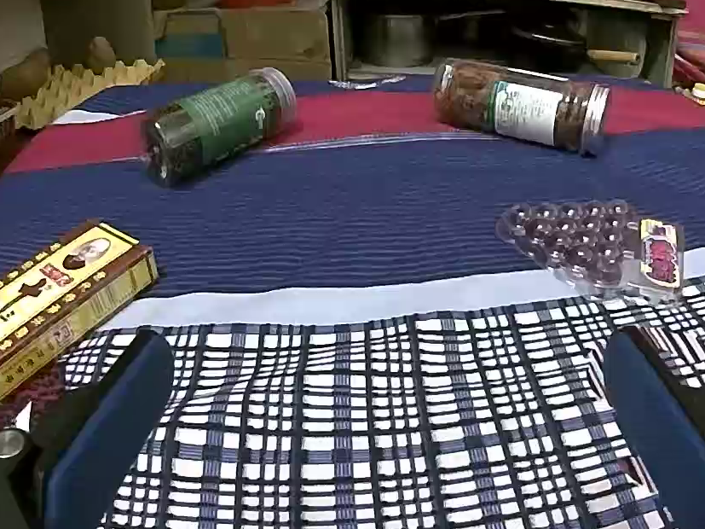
i need to know: does the yellow box at <53, 305> go farther from the camera or closer to the camera when it's moved to the brown-filled jar at <521, 109>? Farther
If the brown-filled jar at <521, 109> were picked up and set down at the green-labelled jar at <219, 135>, which way would it have moved across the image: left or right? Left
Going by the photo, to move the yellow box at <53, 305> to where the green-labelled jar at <219, 135> is, would you go right or left? Right
Does the green-labelled jar at <219, 135> measure more than 11 centimetres in width? Yes or no? No
Is the green-labelled jar at <219, 135> a place that the yellow box at <53, 305> reaches by moving closer to the camera or farther from the camera? Farther
To head to the brown-filled jar at <521, 109>, should the yellow box at <53, 305> move down or up in the image? Up
